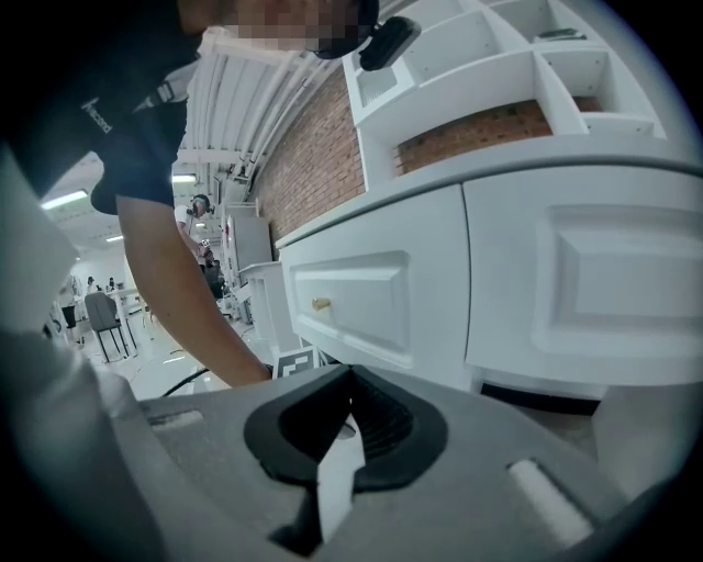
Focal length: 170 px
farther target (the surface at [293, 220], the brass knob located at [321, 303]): The surface at [293, 220]
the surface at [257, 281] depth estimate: 116.4 cm
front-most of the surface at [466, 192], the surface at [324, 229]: The surface at [466, 192]
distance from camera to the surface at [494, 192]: 8.5 cm
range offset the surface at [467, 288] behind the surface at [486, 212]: 2.2 cm
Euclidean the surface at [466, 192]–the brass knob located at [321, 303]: 22.3 cm
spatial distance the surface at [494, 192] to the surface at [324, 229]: 20.5 cm
